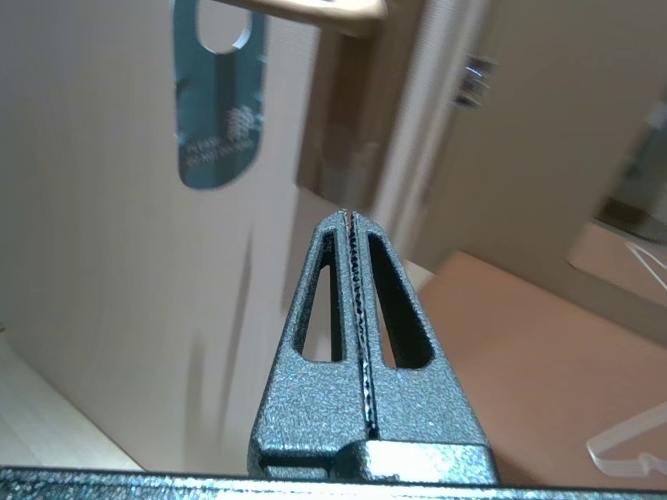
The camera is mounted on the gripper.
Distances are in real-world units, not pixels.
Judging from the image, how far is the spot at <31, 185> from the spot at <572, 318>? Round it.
0.99m.

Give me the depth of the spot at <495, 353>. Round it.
0.75m.

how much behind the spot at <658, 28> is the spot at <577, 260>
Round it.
0.23m.

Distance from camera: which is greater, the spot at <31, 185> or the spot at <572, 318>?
The spot at <572, 318>.

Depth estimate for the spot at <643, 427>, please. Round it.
0.68m.

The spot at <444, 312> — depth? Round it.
0.81m.

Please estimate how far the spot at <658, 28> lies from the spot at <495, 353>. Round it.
0.54m.

